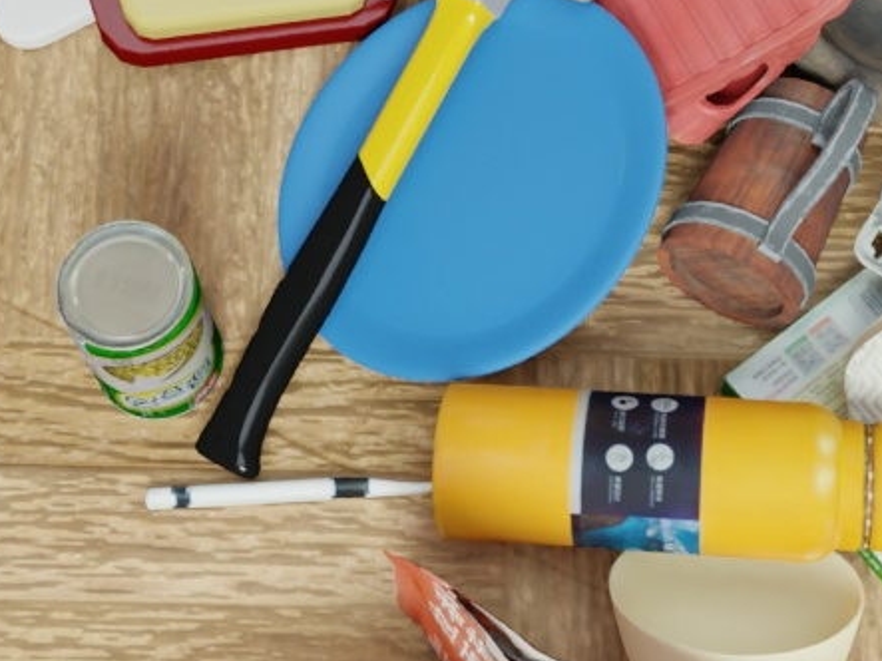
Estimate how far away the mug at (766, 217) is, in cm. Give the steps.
Edges: (807, 78), (716, 313)
Real span across the view ≈ 13.0 cm
Span in pixels = √((807 − 716)² + (313 − 78)²) = 252 px
Focal length ≈ 1830 px
Distance from the camera = focal length × real span ÷ span in pixels = 1830 × 13.0 ÷ 252 = 94.4 cm
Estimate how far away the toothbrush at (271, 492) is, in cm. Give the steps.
Edges: (144, 499), (429, 483)
Real span across the view ≈ 14.5 cm
Span in pixels = √((429 − 144)² + (499 − 483)²) = 285 px
Distance from the camera = focal length × real span ÷ span in pixels = 1830 × 14.5 ÷ 285 = 93.1 cm
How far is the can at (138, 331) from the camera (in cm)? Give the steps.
Edges: (96, 227), (188, 412)
Real span across the view ≈ 10.3 cm
Span in pixels = √((188 − 96)² + (412 − 227)²) = 207 px
Distance from the camera = focal length × real span ÷ span in pixels = 1830 × 10.3 ÷ 207 = 91.1 cm
